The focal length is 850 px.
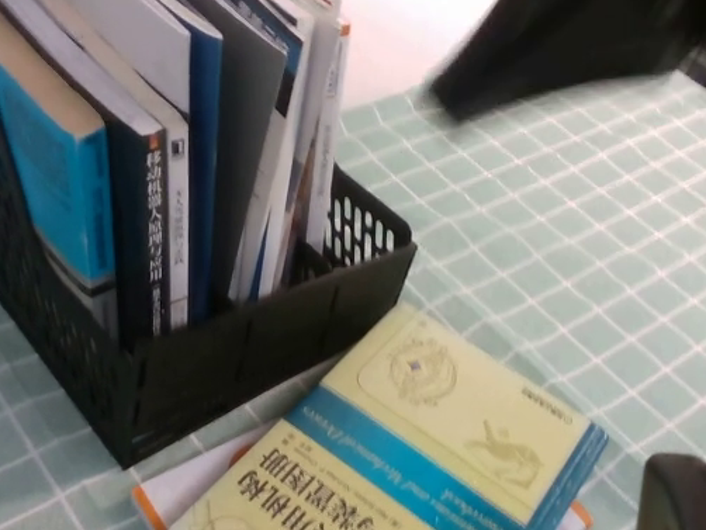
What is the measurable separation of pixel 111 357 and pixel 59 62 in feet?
0.580

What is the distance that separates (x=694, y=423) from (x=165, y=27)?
510 mm

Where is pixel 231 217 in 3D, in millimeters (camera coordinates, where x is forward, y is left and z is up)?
(538, 76, 30)

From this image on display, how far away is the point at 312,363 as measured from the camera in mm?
663

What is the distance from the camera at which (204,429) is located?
61.3cm

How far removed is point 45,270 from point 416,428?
0.270 metres

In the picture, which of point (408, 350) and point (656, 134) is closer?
point (408, 350)

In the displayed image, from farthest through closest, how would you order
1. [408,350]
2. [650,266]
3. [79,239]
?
[650,266]
[408,350]
[79,239]

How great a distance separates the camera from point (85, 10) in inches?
20.14

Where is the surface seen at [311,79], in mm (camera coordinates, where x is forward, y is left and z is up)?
(500, 24, 107)

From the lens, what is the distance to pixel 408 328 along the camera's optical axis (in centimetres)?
66.4

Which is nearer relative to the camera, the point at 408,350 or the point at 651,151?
the point at 408,350

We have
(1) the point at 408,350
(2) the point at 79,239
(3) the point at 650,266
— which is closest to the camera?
(2) the point at 79,239

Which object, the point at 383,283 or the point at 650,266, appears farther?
the point at 650,266

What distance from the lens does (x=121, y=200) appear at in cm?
49.1

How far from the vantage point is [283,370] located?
2.099ft

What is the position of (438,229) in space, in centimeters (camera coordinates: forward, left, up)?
(81.1, -8.1, 3.4)

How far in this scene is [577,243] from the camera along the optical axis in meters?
0.830

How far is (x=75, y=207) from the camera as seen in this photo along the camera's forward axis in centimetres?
49.2

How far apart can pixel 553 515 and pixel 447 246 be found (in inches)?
11.59

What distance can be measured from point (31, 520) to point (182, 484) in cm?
9.4

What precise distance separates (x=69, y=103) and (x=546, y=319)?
0.445 meters

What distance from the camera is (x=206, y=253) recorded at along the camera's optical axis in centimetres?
54.3
